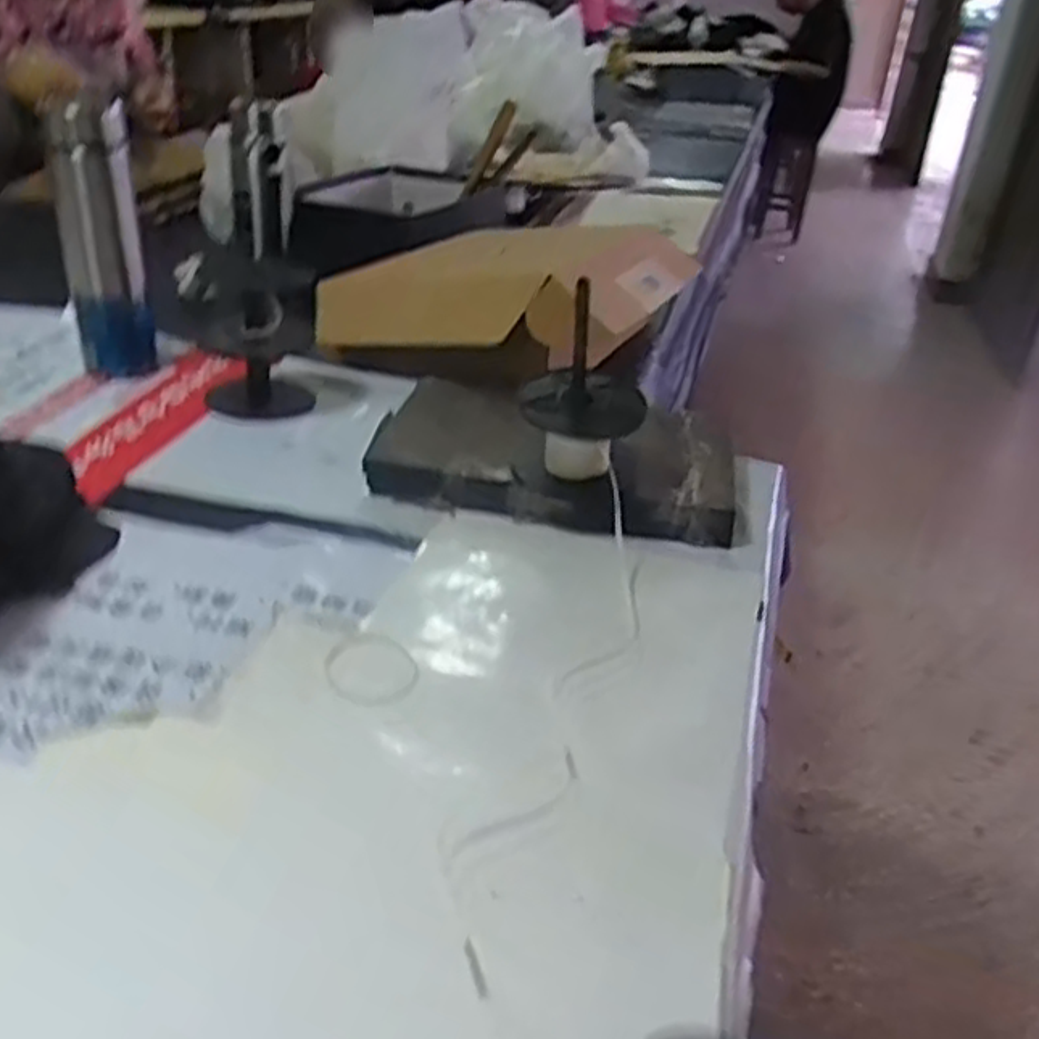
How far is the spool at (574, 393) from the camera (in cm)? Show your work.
Edges: (586, 277), (565, 481)
Physical size ≈ 16.3 cm
Apparent size = √((586 − 565)² + (481 − 277)²) = 205 px
Focal length ≈ 1000 px
Depth = focal length × physical size ÷ apparent size = 1000 × 16.3 ÷ 205 = 79.5 cm
